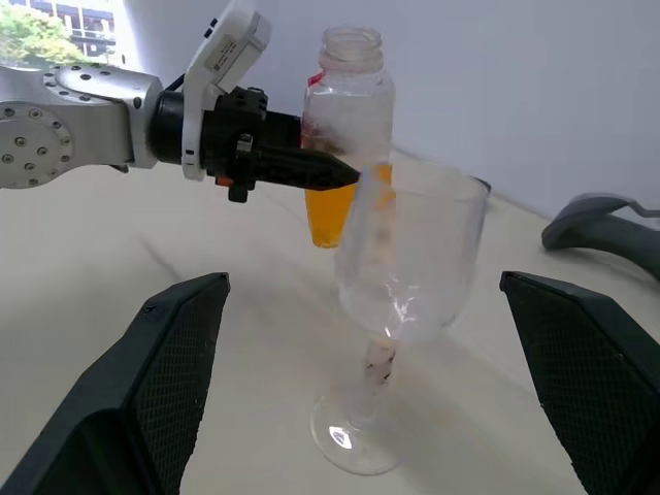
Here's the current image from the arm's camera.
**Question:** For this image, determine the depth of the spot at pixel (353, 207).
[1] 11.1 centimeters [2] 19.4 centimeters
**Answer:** [2]

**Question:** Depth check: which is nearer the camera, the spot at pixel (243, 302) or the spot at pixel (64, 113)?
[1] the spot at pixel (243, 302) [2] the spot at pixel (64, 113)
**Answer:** [2]

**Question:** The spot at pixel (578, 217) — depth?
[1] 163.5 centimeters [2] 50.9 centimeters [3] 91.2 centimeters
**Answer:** [2]

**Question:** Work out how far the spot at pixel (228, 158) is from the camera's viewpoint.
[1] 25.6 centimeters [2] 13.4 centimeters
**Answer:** [1]

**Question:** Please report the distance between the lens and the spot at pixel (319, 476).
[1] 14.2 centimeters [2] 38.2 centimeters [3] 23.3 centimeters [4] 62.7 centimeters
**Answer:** [3]

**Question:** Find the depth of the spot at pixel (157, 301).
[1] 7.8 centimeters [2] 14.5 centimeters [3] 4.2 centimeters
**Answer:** [1]

